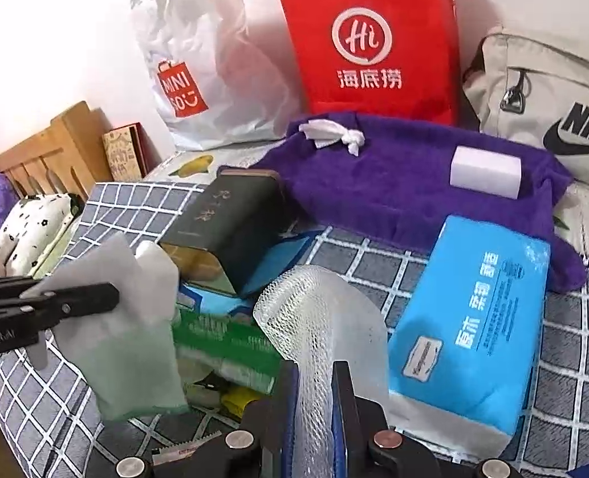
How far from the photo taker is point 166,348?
0.205 meters

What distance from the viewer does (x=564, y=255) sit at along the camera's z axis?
238mm

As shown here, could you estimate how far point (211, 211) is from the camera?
1.072 ft

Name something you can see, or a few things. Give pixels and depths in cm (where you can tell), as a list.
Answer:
- blue tissue pack (470, 326): 17.8 cm
- green packet (225, 343): 21.0 cm
- white mesh pouch (322, 315)

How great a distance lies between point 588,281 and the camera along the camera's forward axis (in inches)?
9.01

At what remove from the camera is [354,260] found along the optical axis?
0.321m

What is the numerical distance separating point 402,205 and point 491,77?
24.0 centimetres

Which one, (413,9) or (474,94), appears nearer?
(413,9)

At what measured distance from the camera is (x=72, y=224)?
1124 mm

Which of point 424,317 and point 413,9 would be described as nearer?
point 424,317

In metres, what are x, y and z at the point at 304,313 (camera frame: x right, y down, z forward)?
(0.004, 0.028, 0.133)

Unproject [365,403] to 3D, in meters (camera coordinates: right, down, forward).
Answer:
(0.020, 0.046, 0.089)

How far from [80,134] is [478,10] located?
1.013m

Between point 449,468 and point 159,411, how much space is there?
0.623 ft

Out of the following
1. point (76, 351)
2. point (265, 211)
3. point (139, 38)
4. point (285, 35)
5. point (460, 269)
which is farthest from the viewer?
point (285, 35)

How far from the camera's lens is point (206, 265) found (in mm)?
305

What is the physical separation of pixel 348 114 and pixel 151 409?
0.457 metres

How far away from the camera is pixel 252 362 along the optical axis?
0.201 metres
